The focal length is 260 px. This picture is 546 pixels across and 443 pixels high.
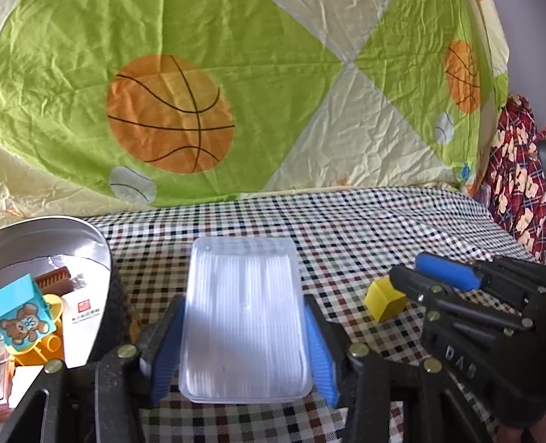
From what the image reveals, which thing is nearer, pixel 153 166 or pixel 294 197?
pixel 153 166

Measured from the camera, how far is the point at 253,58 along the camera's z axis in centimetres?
26.9

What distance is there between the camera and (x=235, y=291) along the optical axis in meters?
0.110

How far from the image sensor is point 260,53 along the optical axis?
269 mm

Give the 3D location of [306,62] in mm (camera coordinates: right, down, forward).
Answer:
(50, -209, 292)

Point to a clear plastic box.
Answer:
(246, 319)

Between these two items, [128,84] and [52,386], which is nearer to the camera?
[52,386]

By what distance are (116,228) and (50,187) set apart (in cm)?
13.2

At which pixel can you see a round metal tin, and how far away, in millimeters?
(38,228), 188 millimeters

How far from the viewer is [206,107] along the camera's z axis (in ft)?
0.928

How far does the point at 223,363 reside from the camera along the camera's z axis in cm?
8.6

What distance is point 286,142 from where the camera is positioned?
35.0 cm

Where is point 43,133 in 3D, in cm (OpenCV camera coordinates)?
(-28.3, -11.9, 21.6)

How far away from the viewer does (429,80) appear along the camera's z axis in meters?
0.356

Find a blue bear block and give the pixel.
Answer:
(19, 313)

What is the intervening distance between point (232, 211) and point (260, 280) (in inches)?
9.61

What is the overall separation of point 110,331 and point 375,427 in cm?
12.2

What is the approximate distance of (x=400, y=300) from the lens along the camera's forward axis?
7.28 inches

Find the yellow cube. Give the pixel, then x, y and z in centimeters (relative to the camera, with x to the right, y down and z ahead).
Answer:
(384, 304), at (8.8, 6.3, 18.2)

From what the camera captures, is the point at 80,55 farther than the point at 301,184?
No

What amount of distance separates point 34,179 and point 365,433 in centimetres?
42.4
